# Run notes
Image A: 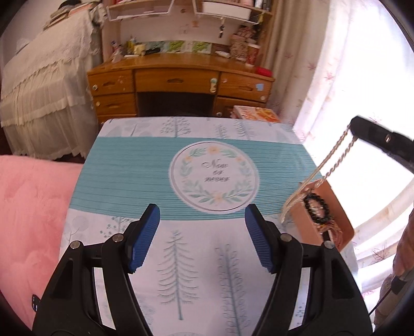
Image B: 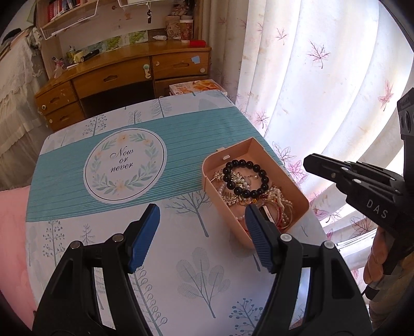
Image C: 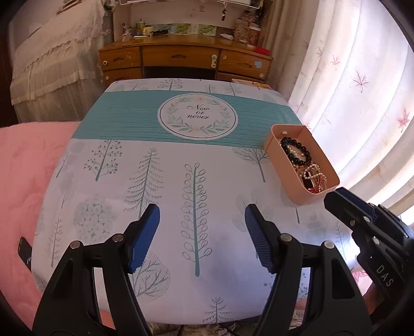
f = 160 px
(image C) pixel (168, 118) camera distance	37.2 cm
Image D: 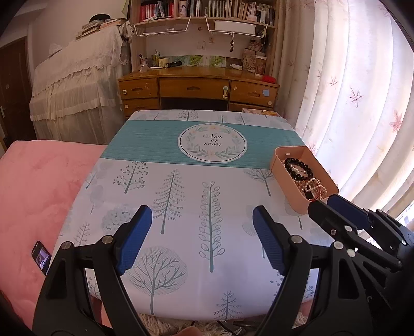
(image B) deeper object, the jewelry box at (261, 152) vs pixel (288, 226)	the jewelry box at (261, 152)
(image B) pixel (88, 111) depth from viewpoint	80.3 cm
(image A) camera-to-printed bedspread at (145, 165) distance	34.9 cm
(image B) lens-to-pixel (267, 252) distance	6.9 cm
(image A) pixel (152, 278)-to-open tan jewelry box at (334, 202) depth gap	8.9 cm
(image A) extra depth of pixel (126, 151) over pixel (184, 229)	11.2 cm
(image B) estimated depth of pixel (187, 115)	42.1 cm
